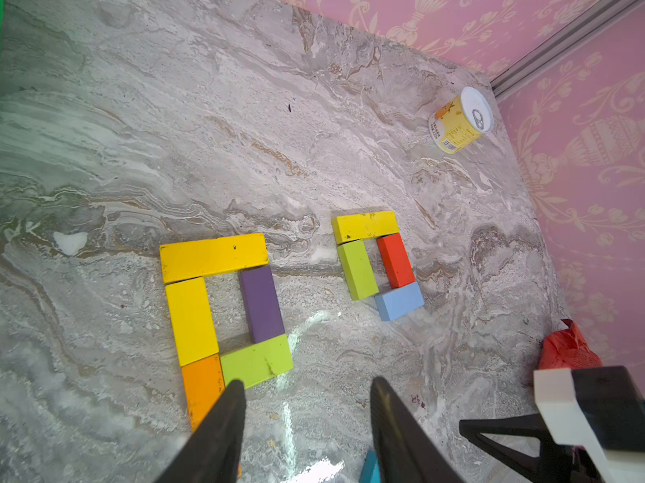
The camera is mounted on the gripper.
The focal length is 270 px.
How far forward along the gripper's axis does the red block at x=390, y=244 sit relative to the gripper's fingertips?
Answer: 0.233 m.
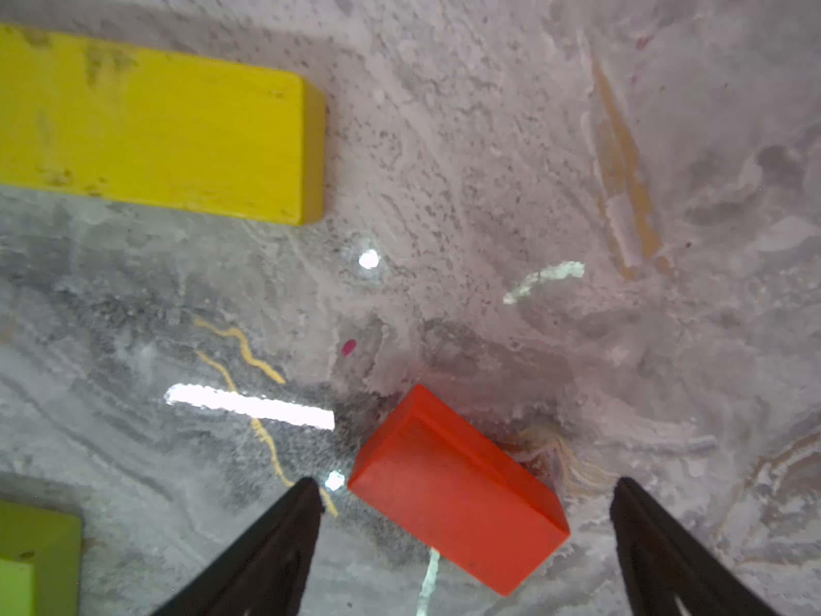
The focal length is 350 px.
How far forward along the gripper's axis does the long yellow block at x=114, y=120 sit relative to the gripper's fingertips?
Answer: 0.014 m.
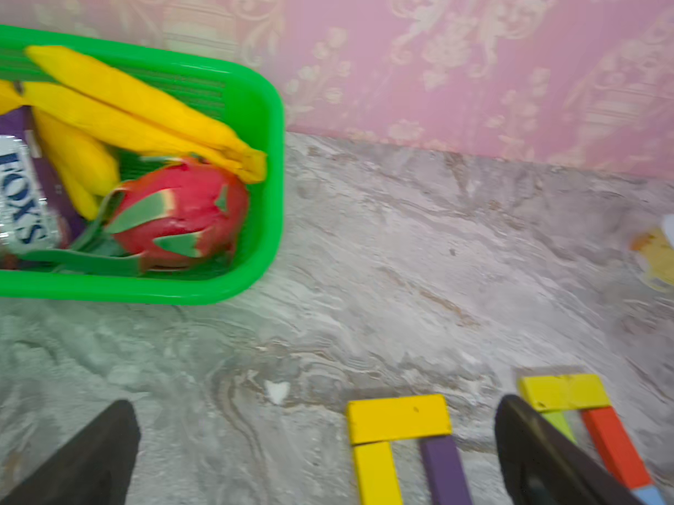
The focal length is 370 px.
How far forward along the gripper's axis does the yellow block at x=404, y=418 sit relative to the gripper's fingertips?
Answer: 0.145 m.
